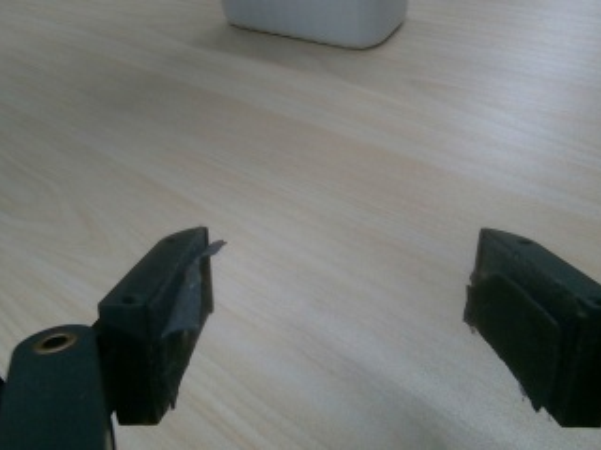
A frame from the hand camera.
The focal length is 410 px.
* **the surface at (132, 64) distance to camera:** 12.5in.
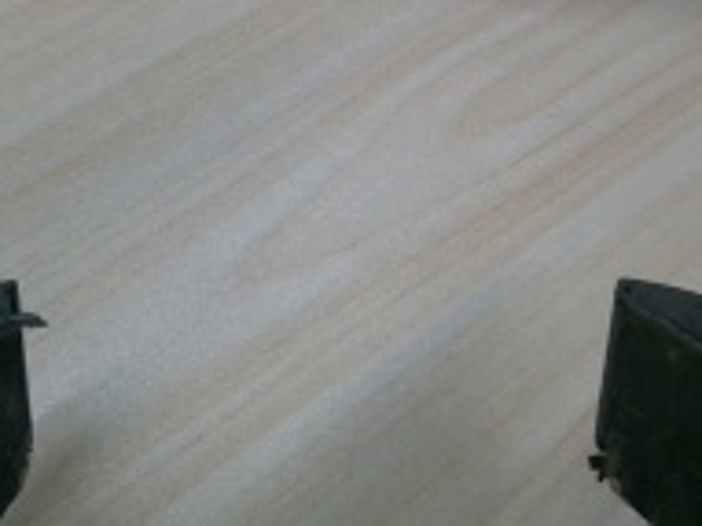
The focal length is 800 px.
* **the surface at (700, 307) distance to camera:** 3.6in.
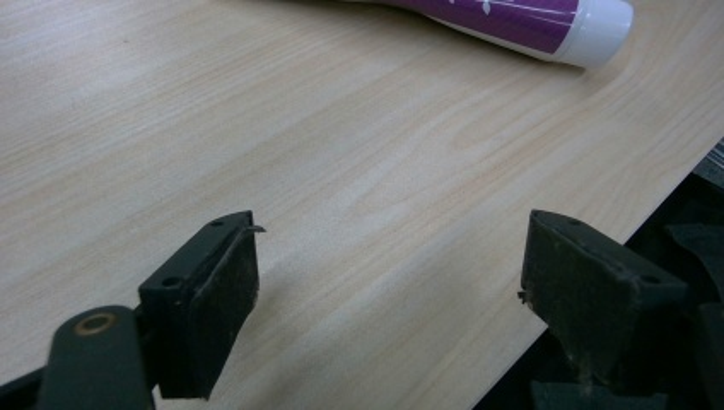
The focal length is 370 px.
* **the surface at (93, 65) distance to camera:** 5.7in.
